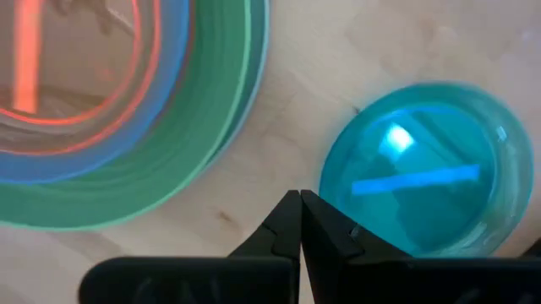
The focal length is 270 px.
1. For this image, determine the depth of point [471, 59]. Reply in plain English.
Depth: 0.186 m.
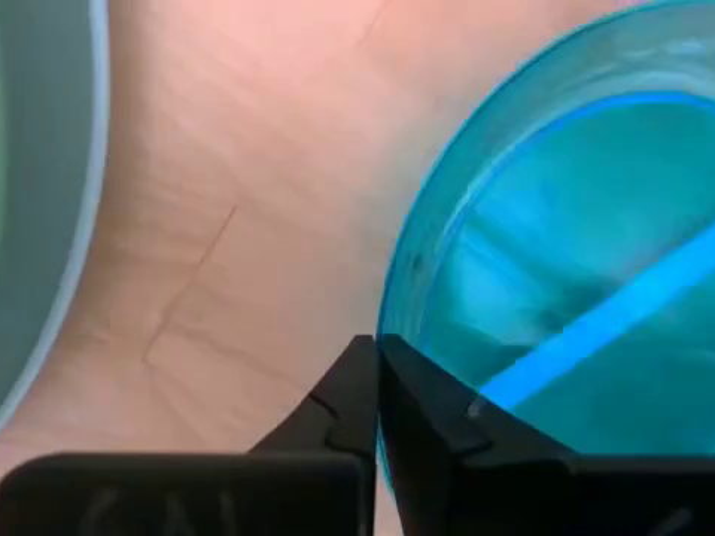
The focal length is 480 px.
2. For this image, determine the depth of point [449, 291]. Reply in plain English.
Depth: 0.125 m.
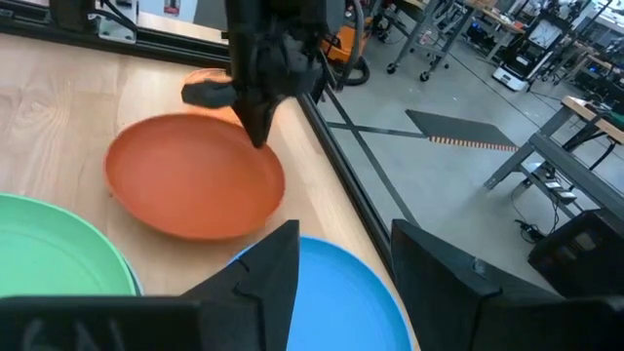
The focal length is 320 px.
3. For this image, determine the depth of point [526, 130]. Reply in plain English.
Depth: 3.637 m.
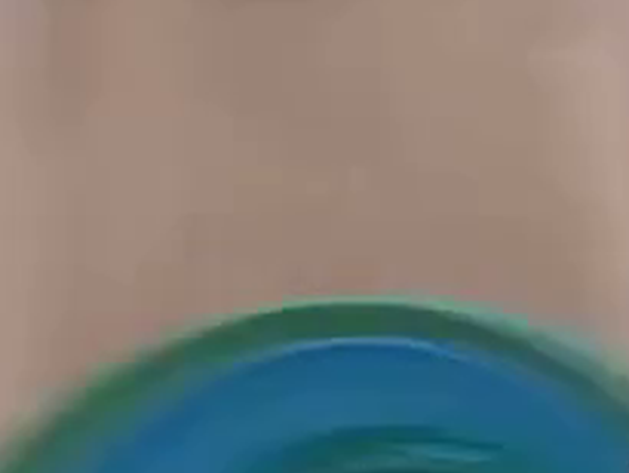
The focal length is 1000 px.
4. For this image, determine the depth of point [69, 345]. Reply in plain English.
Depth: 0.357 m.
